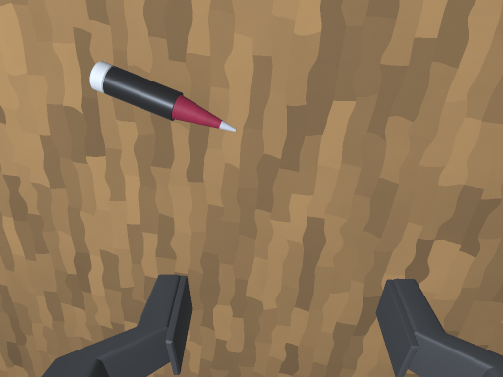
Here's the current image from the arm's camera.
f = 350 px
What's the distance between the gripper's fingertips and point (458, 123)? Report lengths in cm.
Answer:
15.8 cm
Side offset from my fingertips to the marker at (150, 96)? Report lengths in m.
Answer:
Left by 0.075 m
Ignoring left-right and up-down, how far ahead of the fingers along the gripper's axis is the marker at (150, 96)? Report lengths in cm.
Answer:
12.6 cm
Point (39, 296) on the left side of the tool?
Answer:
Yes
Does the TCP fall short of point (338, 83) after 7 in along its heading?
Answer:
No
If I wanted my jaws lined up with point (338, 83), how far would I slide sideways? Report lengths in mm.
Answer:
Right by 37 mm
